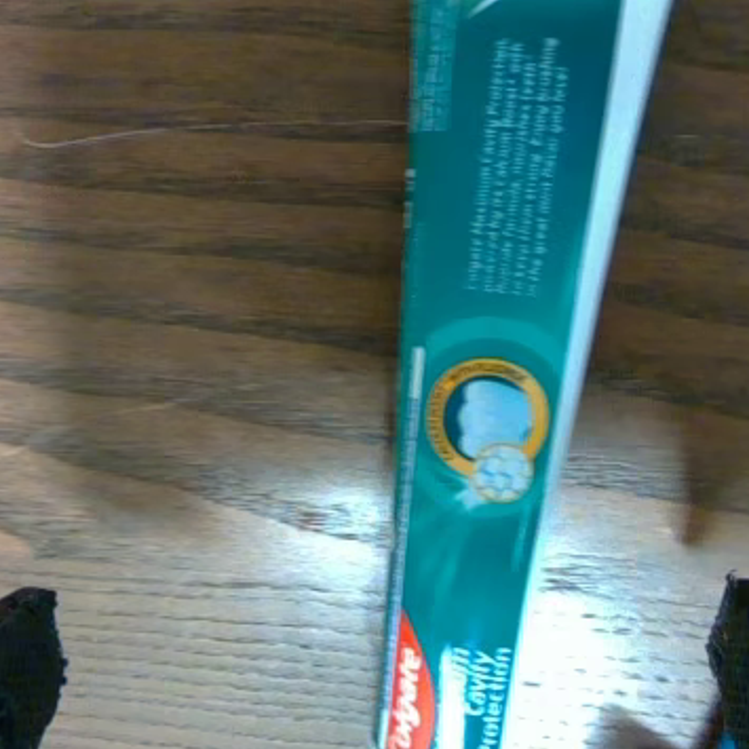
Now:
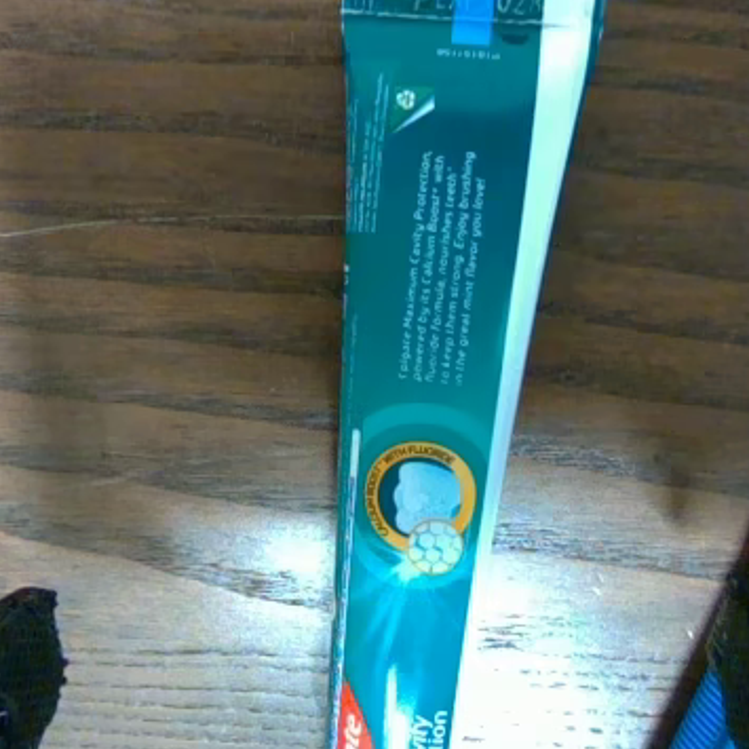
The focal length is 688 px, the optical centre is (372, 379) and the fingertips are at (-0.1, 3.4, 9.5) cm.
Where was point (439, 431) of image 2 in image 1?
[511, 347]
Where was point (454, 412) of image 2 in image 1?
[527, 326]
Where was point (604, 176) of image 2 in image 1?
[697, 70]
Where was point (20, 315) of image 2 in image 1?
[68, 231]
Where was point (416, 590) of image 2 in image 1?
[481, 518]
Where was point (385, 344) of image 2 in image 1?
[451, 253]
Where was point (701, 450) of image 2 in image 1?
out of view
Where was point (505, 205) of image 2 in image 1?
[589, 97]
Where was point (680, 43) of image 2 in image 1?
out of view
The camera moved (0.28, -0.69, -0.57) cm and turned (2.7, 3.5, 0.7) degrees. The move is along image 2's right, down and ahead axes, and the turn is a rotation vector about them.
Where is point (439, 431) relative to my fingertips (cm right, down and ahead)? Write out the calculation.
Same point in image 1: (511, 347)
Lens distortion: small
Without the rotation = (511, 347) rotated by (-2.7, -3.5, -0.7) degrees = (467, 378)
Shift in y = 378 - 431 = -53 px
Pixels from centre = 378 - 379 = -1 px
Depth = (focal length * move down - pixels from centre * move ahead) / shift = (688 * (-0.69) - (-1) * (-0.57)) / (-53) = (-474.72 - 0.57) / (-53) = -475.29 / (-53) = 9.0 cm
Right of the camera = (x - centre x) * depth / focal length = (439 - 372) * 9.0 / 688 = 0.9 cm
Down from the camera = (y - centre y) * depth / focal length = (431 - 379) * 9.0 / 688 = 0.7 cm
From the fingertips = (right, down, depth) - fingertips = (0.9, 0.7, 9.0) - (-0.1, 3.4, 9.5) = (1.0, -2.7, -0.5) cm
Between the fingers? no
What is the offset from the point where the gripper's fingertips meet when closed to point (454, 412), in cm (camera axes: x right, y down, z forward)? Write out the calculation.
Same point in image 1: (527, 326)
Lens distortion: small
Without the rotation = (527, 326) rotated by (-2.7, -3.5, -0.7) degrees = (483, 357)
Shift in y = 357 - 412 = -55 px
Pixels from centre = 357 - 379 = -22 px
Depth = (focal length * move down - pixels from centre * move ahead) / shift = (688 * (-0.69) - (-22) * (-0.57)) / (-55) = (-474.72 - 12.54) / (-55) = -487.26 / (-55) = 8.9 cm
Right of the camera = (x - centre x) * depth / focal length = (454 - 372) * 8.9 / 688 = 1.1 cm
Down from the camera = (y - centre y) * depth / focal length = (412 - 379) * 8.9 / 688 = 0.4 cm
From the fingertips = (right, down, depth) - fingertips = (1.1, 0.4, 8.9) - (-0.1, 3.4, 9.5) = (1.2, -3.0, -0.6) cm
Between the fingers? no
